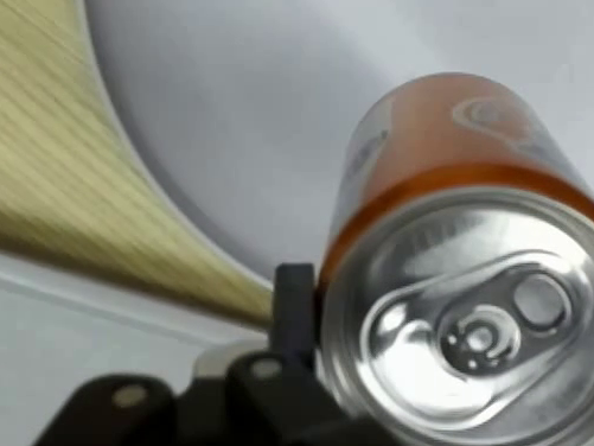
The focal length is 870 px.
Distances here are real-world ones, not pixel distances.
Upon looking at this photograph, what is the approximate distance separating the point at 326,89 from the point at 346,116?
0.041 feet

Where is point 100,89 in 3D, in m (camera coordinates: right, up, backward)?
(-0.067, 0.045, -0.294)

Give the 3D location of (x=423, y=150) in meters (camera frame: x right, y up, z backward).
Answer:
(0.024, 0.014, -0.160)

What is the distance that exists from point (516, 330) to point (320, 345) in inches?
1.31

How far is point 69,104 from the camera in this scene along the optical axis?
0.313 meters

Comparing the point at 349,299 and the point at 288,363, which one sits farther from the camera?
the point at 349,299

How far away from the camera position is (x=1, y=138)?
0.315 m

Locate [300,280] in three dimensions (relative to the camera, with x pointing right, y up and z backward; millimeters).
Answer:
(1, -11, -159)

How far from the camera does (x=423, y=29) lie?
30.9 cm

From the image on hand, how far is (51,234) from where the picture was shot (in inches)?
12.88

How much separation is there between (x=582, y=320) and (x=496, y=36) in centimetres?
18.9

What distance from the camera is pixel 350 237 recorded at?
148 millimetres

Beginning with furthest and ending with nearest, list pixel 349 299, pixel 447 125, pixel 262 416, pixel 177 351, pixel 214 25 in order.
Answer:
pixel 177 351
pixel 214 25
pixel 447 125
pixel 349 299
pixel 262 416

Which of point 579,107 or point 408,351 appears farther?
point 579,107

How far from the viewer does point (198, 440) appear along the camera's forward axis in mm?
116

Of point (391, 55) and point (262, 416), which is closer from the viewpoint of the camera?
point (262, 416)

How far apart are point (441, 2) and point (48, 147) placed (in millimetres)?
152

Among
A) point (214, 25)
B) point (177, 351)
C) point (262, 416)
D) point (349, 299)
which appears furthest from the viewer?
point (177, 351)

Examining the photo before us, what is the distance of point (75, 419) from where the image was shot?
11.1 centimetres

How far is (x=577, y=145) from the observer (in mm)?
327

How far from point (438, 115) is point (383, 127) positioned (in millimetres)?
15

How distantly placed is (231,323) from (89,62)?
0.355 ft

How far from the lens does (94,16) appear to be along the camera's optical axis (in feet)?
0.953
